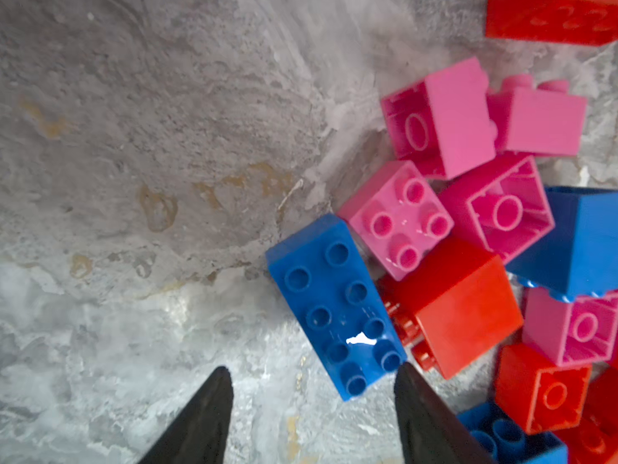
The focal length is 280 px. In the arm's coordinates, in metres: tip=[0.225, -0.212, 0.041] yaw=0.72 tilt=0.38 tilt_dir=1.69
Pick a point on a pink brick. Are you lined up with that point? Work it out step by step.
Pink brick: at (394, 212)
Where the gripper would land: (293, 330)
Error right in the image ≈ 0.036 m
Error up in the image ≈ 0.051 m
Image right, in the arm's axes = (cos(yaw), sin(yaw)) = (cos(0.72), sin(0.72)) = (0.752, 0.659)
Image up, in the arm's axes = (-sin(yaw), cos(yaw)) = (-0.659, 0.752)
Move = error right * image right + error up * image up = 0.036 * (0.752, 0.659) + 0.051 * (-0.659, 0.752) = (-0.007, 0.062) m
New position = tip + move = (0.225, -0.212) + (-0.007, 0.062) = (0.218, -0.150) m
Distance to move = sqrt((-0.007)^2 + 0.062^2) = 0.062 m
Lined up (within 0.02 m)? 0.062 >= 0.02, so no
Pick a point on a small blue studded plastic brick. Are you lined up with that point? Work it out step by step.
Small blue studded plastic brick: at (316, 265)
Where the gripper would land: (293, 330)
Error right in the image ≈ 0.006 m
Error up in the image ≈ 0.034 m
Image right, in the arm's axes = (cos(yaw), sin(yaw)) = (cos(0.72), sin(0.72)) = (0.752, 0.659)
Image up, in the arm's axes = (-sin(yaw), cos(yaw)) = (-0.659, 0.752)
Move = error right * image right + error up * image up = 0.006 * (0.752, 0.659) + 0.034 * (-0.659, 0.752) = (-0.018, 0.030) m
New position = tip + move = (0.225, -0.212) + (-0.018, 0.030) = (0.207, -0.182) m
Distance to move = sqrt((-0.018)^2 + 0.030^2) = 0.035 m
Lined up (within 0.02 m)? 0.035 >= 0.02, so no
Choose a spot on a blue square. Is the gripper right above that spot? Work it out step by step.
Blue square: at (512, 447)
Where the gripper would land: (293, 330)
Error right in the image ≈ 0.102 m
Error up in the image ≈ -0.056 m
Image right, in the arm's axes = (cos(yaw), sin(yaw)) = (cos(0.72), sin(0.72)) = (0.752, 0.659)
Image up, in the arm's axes = (-sin(yaw), cos(yaw)) = (-0.659, 0.752)
Move = error right * image right + error up * image up = 0.102 * (0.752, 0.659) + (-0.056) * (-0.659, 0.752) = (0.114, 0.025) m
New position = tip + move = (0.225, -0.212) + (0.114, 0.025) = (0.339, -0.187) m
Distance to move = sqrt(0.114^2 + 0.025^2) = 0.117 m
Lined up (within 0.02 m)? 0.117 >= 0.02, so no
